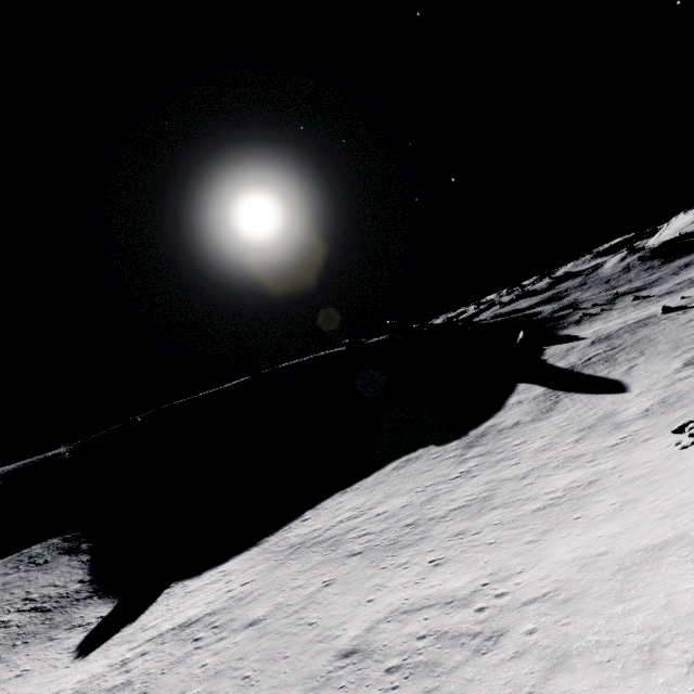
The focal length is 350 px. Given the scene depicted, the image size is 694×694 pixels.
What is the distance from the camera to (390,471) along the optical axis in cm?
3738

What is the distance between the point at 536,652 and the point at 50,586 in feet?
167

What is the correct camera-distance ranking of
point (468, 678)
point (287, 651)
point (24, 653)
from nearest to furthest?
point (468, 678) → point (287, 651) → point (24, 653)

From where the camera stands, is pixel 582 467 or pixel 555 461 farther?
pixel 555 461

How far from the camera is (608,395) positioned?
104ft

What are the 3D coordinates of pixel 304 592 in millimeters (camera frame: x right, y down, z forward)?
(-2405, 13791, 19484)

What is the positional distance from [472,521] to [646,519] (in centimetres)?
862

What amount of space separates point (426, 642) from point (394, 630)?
173 cm

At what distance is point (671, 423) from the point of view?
816 inches

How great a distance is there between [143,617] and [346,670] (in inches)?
998

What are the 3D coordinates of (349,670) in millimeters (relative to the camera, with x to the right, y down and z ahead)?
(95, 11376, 12195)

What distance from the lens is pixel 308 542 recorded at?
1100 inches

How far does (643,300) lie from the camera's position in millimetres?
71125

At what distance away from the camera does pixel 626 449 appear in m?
20.3

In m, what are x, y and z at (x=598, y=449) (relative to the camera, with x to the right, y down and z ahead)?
(16.13, 6.58, 22.30)

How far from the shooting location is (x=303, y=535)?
30625 mm

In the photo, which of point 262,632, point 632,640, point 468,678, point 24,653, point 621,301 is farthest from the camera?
point 621,301

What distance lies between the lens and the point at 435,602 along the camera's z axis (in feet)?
45.6

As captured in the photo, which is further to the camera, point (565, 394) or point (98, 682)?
point (565, 394)

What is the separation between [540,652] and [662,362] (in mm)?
34098

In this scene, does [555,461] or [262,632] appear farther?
[555,461]

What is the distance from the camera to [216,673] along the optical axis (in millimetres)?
15312

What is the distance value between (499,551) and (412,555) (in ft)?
15.9
